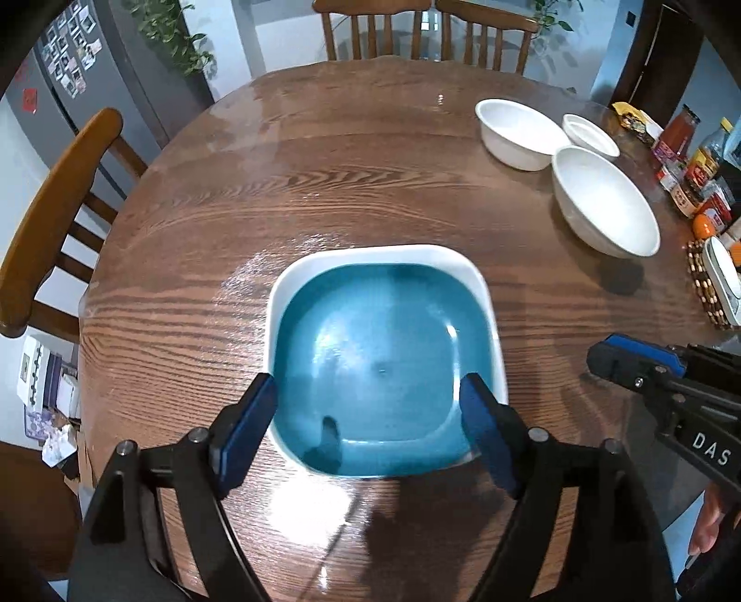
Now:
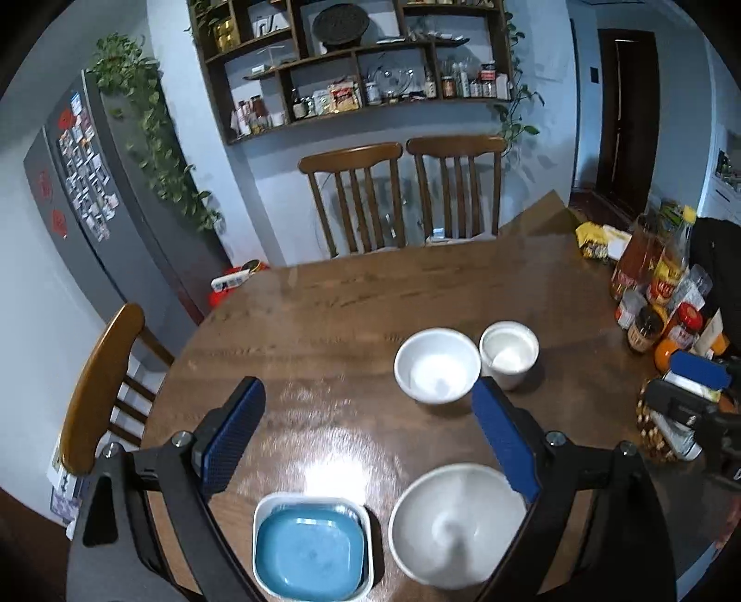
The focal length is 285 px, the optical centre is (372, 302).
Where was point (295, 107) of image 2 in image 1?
out of view
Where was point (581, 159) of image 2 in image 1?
[598, 81]
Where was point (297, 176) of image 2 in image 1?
[304, 22]
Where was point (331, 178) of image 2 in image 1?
[346, 23]
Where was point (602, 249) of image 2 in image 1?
[640, 125]
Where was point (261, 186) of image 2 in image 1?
[261, 31]
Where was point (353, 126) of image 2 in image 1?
out of view
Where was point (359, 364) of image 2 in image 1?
[415, 126]
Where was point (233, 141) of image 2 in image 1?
out of view
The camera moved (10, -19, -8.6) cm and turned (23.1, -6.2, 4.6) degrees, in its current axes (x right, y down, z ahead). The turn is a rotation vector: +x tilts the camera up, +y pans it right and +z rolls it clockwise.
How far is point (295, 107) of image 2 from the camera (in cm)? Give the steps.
Same point in image 1: out of view, so can't triangulate
Depth ≈ 96.1 cm
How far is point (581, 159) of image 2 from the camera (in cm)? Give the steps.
Same point in image 1: (598, 81)
Lens distortion: too large to triangulate
Depth ≈ 228.8 cm
